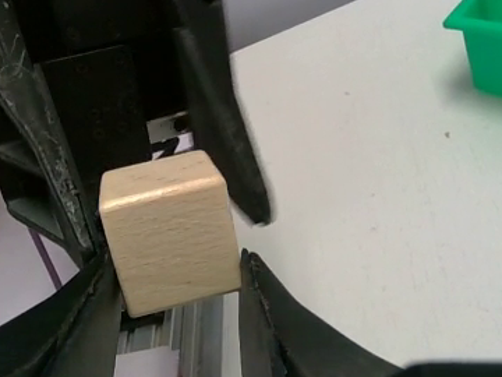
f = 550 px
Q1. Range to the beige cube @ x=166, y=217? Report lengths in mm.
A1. 126

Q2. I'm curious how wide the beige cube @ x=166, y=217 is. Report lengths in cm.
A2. 2.9

